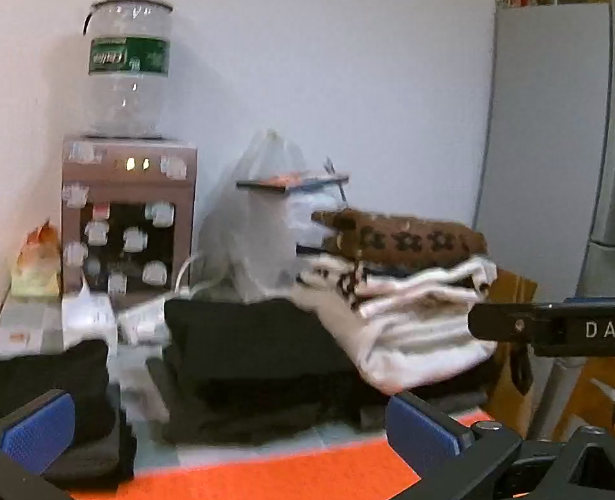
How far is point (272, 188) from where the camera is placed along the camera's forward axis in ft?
2.852

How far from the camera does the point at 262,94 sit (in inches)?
46.19

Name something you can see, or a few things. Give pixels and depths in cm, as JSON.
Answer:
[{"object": "orange mat", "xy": [259, 486], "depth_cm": 50.6}]

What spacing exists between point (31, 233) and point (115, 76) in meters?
0.428

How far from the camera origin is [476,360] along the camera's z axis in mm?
670

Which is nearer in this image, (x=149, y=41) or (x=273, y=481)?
(x=273, y=481)

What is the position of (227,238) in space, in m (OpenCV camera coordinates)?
(-0.184, -0.026, 1.102)

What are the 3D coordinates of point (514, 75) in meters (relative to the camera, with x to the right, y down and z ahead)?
(0.706, -0.579, 1.422)

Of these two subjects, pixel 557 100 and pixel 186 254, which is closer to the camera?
pixel 186 254

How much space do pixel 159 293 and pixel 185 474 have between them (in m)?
0.505

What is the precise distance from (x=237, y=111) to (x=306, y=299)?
611 mm

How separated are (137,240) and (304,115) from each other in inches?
22.90

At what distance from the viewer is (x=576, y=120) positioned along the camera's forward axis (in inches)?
48.51

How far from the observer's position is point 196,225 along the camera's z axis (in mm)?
1170

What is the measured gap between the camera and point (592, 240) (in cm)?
121.6

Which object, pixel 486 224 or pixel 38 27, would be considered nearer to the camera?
pixel 38 27

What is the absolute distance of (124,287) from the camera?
91.3 centimetres

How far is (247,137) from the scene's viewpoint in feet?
3.882
